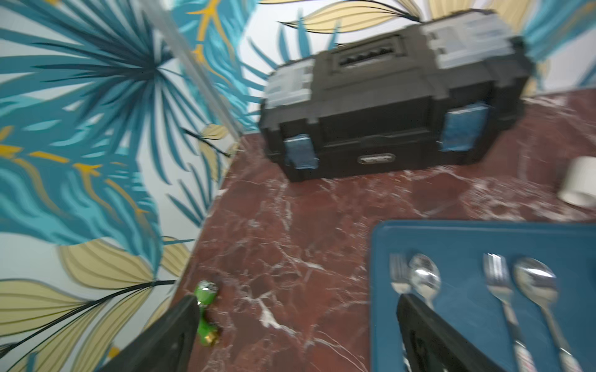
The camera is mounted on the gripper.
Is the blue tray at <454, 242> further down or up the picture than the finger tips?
up
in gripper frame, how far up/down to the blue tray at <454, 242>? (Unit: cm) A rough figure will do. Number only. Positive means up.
-13
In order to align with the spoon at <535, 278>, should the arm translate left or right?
right
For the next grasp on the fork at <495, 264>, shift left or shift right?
right
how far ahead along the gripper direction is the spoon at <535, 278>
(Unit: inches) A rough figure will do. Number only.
5
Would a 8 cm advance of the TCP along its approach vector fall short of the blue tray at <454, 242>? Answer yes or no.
yes
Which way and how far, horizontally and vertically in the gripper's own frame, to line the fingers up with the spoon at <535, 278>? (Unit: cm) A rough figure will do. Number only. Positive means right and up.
(+30, -13)
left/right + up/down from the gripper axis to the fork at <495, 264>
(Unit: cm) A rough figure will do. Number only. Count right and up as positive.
(+27, -13)
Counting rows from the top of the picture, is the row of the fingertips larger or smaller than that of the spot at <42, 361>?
smaller
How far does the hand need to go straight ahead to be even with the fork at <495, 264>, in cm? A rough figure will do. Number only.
15
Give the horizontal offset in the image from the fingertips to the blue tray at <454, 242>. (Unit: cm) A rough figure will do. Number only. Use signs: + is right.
+24
